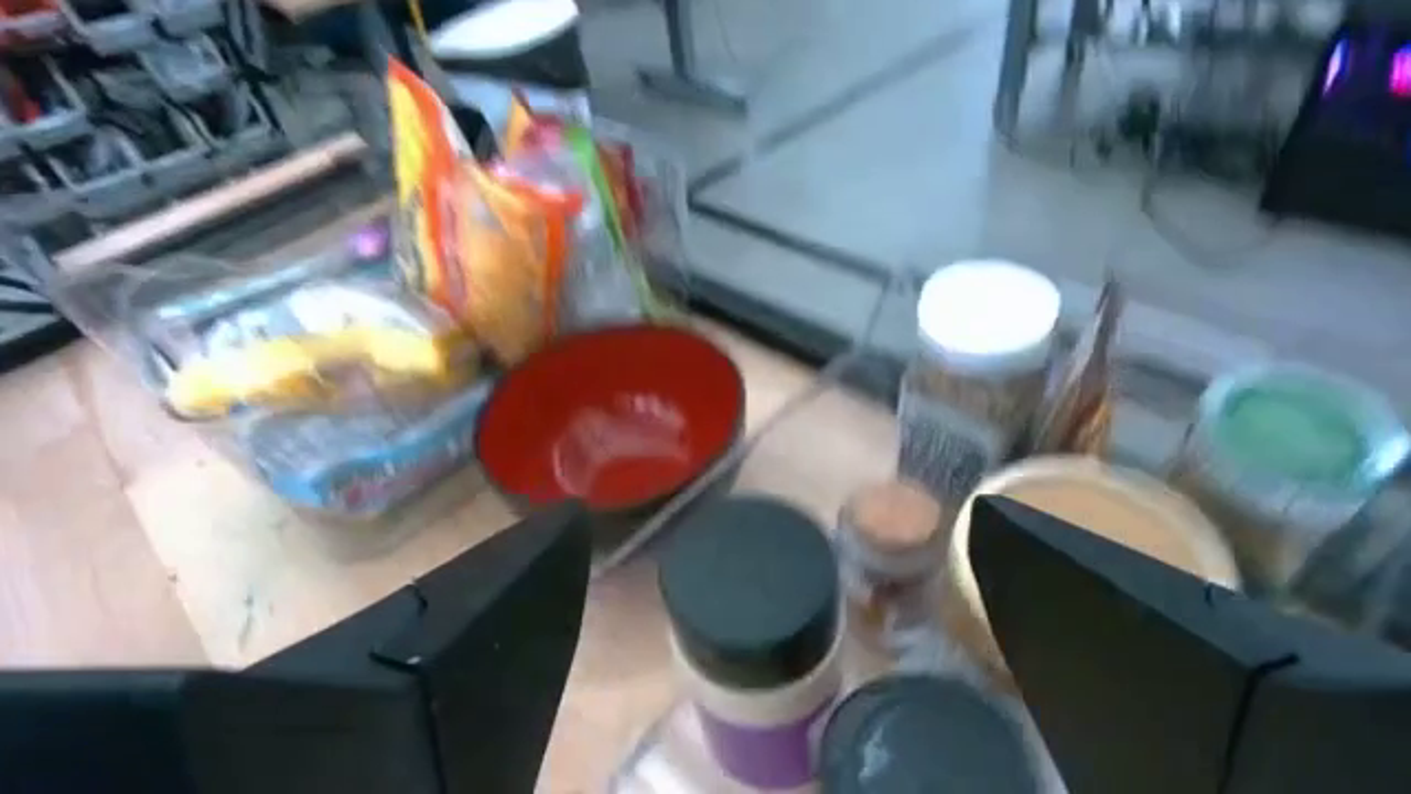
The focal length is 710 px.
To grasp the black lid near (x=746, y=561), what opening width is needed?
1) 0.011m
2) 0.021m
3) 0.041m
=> 3) 0.041m
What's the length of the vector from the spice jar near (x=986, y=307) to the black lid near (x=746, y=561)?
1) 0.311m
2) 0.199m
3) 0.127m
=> 3) 0.127m
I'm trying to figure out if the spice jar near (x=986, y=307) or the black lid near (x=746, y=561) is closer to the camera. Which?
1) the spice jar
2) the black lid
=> 2) the black lid
